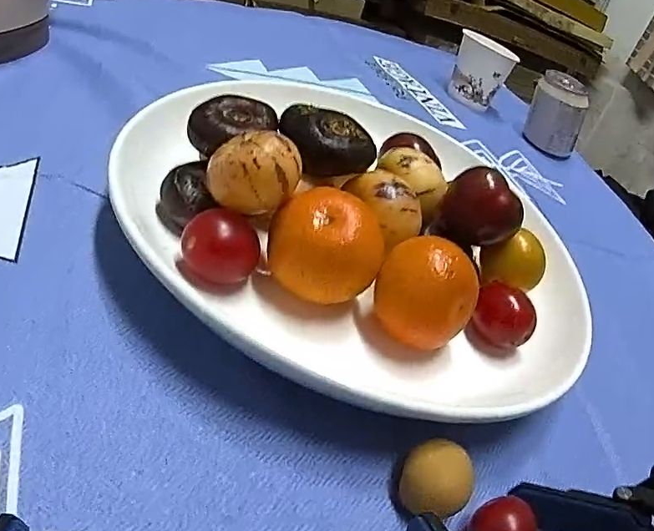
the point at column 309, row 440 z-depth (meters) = 0.18
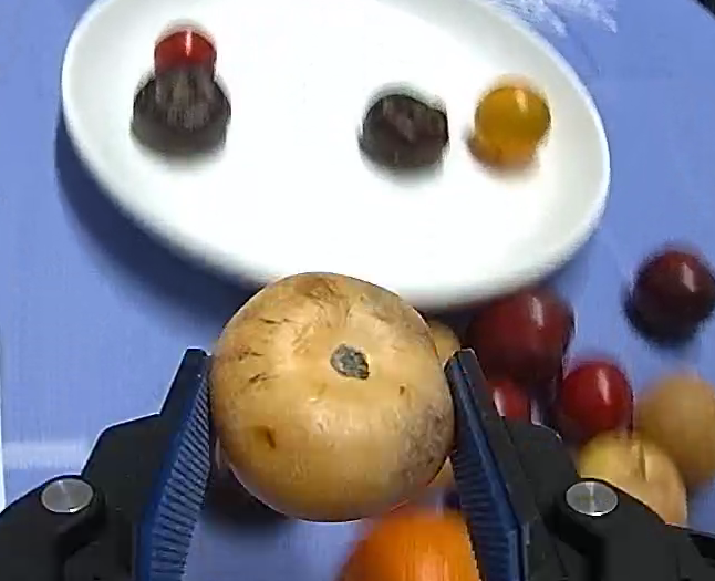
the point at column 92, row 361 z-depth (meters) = 0.23
